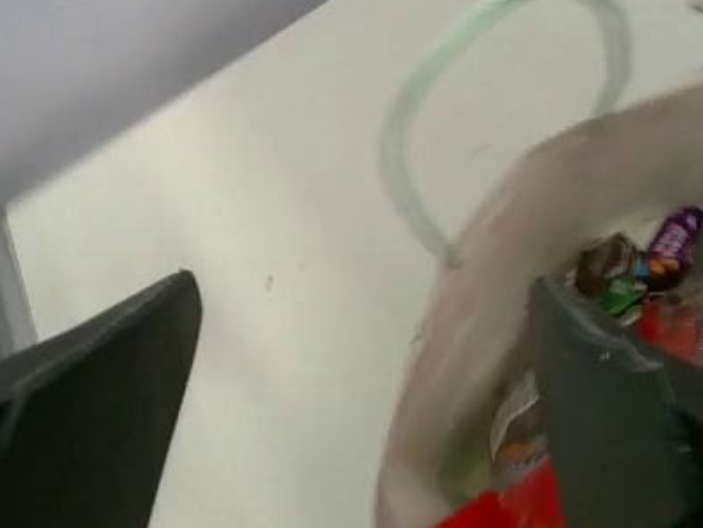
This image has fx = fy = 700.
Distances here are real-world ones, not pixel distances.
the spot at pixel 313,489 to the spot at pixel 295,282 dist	6.4 in
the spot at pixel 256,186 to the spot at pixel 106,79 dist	8.6 in
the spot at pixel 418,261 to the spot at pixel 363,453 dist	5.9 in
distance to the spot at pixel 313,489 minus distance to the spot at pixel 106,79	-8.5 in
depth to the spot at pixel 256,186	25.2 in
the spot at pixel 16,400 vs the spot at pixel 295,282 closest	The spot at pixel 16,400
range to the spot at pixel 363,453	19.8 in
